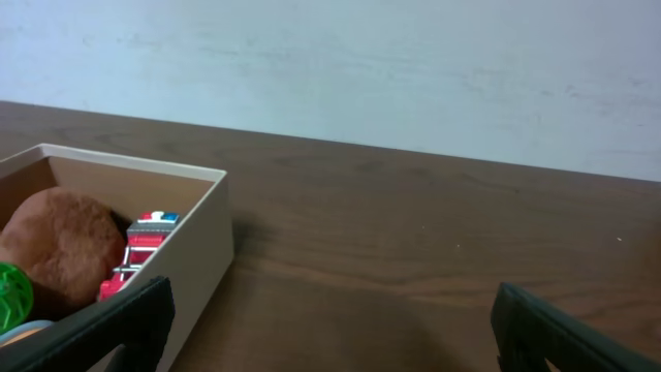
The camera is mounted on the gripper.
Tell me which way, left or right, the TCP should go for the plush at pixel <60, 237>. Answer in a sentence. Relative to the gripper, the plush at pixel <60, 237> is on the left.
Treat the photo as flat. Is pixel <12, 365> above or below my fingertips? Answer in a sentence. Pixel <12, 365> appears below the fingertips in the photo.
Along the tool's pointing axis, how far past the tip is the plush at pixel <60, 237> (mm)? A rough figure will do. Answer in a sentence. Along the gripper's pointing direction, the plush at pixel <60, 237> lies ahead of the fingertips by 133 millimetres.
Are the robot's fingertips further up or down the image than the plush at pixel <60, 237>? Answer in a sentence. In the image, the robot's fingertips appear further down.
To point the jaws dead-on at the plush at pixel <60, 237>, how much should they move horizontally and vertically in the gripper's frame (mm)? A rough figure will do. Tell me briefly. The gripper should go 197 millimetres left and 65 millimetres down.
